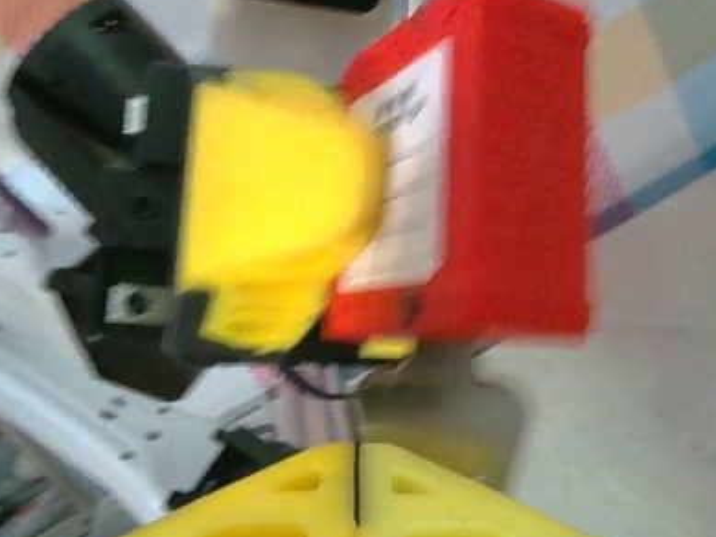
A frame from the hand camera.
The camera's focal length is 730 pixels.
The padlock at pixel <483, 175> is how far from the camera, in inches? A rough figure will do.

3 inches

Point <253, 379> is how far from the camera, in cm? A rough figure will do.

78 centimeters

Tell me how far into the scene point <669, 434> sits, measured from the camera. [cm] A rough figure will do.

48 centimeters

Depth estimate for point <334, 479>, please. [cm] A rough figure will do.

8 centimeters

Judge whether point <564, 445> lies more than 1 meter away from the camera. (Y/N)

N

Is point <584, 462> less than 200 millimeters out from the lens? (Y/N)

N

